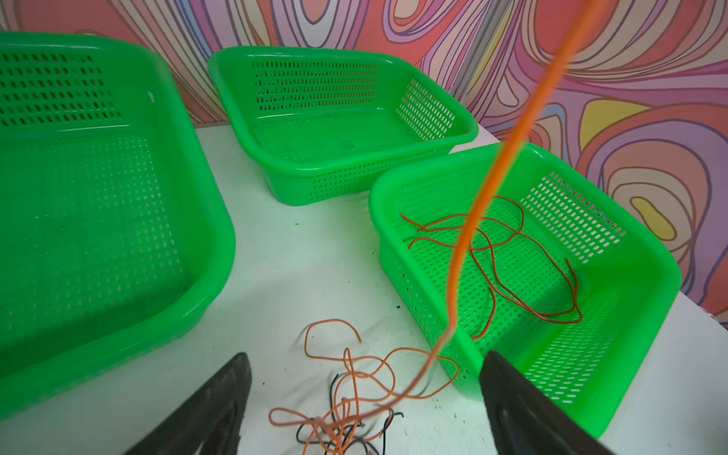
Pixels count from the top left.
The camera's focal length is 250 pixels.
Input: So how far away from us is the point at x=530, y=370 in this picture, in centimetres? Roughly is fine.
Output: 27 centimetres
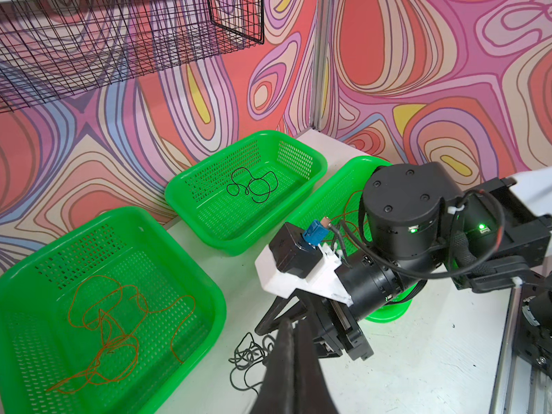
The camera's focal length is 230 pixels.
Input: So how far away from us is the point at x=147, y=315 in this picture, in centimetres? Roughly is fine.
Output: 47 centimetres
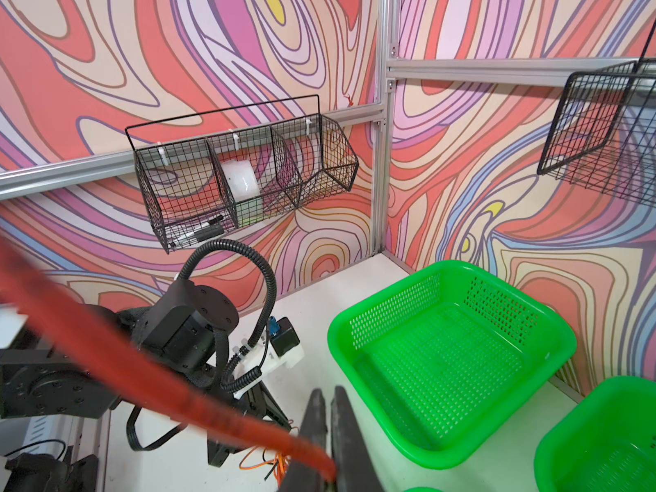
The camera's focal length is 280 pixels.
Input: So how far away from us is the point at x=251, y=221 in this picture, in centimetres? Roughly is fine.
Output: 49 centimetres
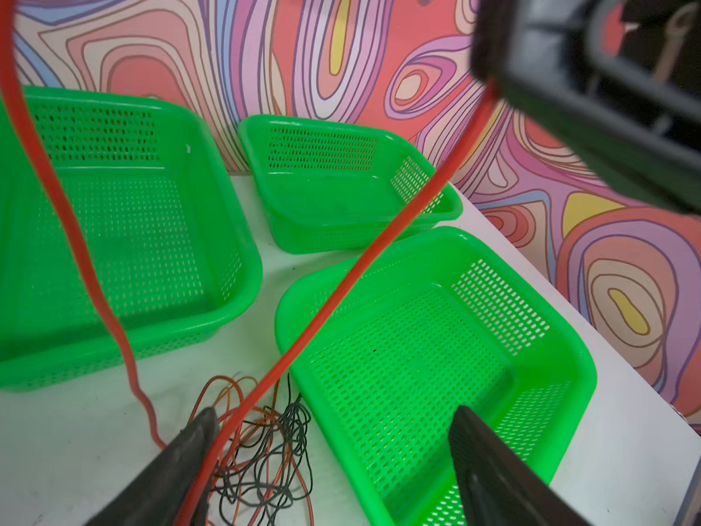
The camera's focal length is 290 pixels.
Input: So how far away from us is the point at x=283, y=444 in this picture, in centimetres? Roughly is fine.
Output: 29 centimetres
